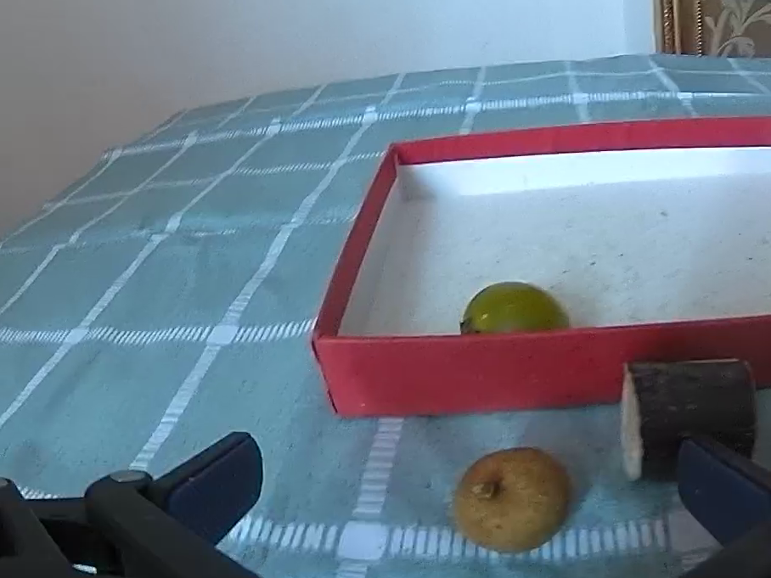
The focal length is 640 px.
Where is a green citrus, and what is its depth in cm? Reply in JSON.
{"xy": [515, 308], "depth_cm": 20.1}
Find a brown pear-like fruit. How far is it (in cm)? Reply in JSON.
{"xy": [511, 496], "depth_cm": 14.9}
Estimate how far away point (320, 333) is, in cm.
20.1
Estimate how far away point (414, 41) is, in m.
0.853
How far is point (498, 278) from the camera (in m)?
0.275
